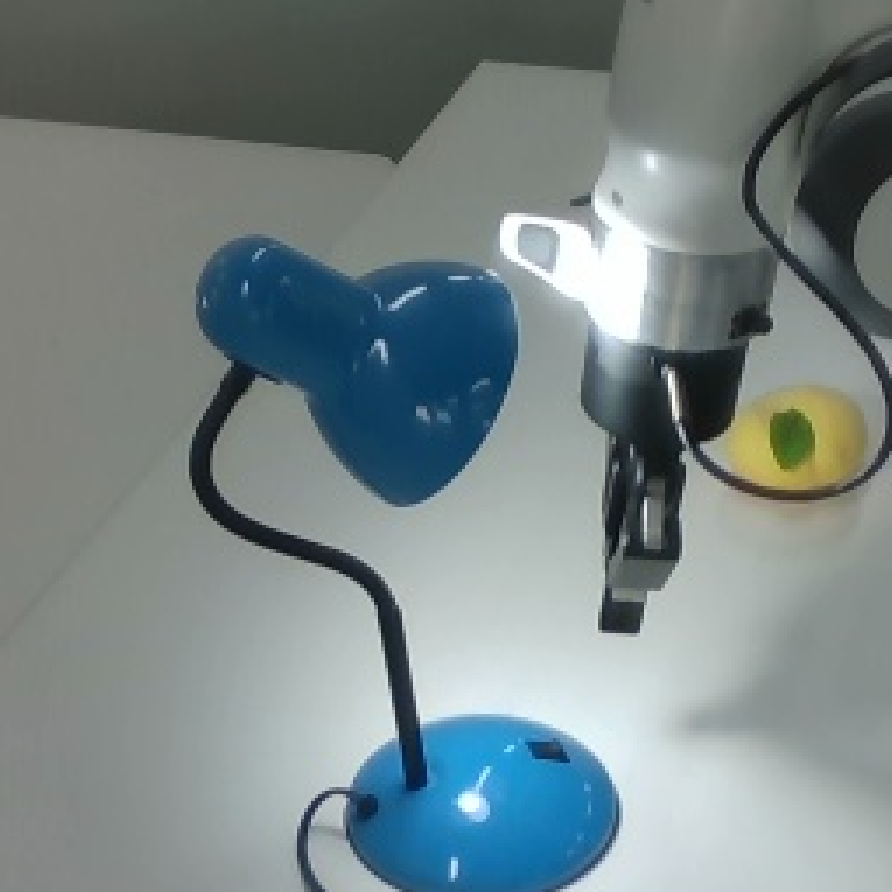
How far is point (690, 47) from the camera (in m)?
0.865
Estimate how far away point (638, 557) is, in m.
0.987
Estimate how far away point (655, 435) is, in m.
0.975
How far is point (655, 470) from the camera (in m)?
0.986
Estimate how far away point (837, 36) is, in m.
0.882
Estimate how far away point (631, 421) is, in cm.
97.5
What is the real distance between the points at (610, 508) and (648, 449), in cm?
5.1
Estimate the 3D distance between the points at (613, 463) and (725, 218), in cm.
14.5
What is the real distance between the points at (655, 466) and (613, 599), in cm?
9.8
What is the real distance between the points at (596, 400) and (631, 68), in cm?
16.0
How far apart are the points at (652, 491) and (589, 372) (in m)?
0.062
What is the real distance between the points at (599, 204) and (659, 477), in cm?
13.1
